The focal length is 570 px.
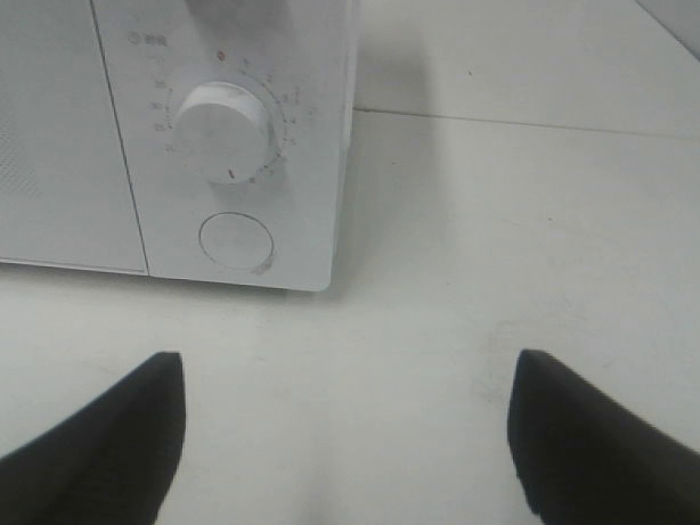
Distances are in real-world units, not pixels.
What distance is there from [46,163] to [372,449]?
0.623 ft

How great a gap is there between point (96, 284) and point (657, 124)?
19.42 inches

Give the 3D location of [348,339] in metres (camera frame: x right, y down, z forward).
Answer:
(-0.001, 0.040, 0.292)

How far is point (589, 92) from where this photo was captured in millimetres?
570

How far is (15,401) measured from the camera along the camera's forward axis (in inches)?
9.75

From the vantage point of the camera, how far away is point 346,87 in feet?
0.748

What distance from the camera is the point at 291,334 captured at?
0.958 feet

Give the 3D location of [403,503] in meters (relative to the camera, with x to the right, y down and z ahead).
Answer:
(0.021, 0.095, 0.228)

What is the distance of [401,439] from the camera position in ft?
0.823

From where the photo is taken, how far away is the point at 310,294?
31.5 centimetres

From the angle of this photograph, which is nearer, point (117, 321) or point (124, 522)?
point (124, 522)

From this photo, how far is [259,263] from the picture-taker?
11.13 inches

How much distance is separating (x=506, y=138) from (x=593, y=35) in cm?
33.8

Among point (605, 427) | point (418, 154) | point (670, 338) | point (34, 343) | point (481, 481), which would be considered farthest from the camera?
point (418, 154)

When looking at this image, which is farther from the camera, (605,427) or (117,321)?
(117,321)

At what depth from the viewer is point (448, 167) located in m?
0.435

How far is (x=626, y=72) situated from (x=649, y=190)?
0.836ft

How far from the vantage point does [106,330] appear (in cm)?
28.2

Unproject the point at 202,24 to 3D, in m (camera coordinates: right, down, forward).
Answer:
(-0.054, -0.088, 0.208)

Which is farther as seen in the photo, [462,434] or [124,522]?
[462,434]

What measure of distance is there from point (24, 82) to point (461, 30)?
0.574 m

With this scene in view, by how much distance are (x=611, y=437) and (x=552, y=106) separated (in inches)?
20.03

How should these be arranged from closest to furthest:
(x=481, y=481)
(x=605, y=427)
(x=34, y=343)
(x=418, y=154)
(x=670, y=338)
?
(x=605, y=427)
(x=481, y=481)
(x=34, y=343)
(x=670, y=338)
(x=418, y=154)
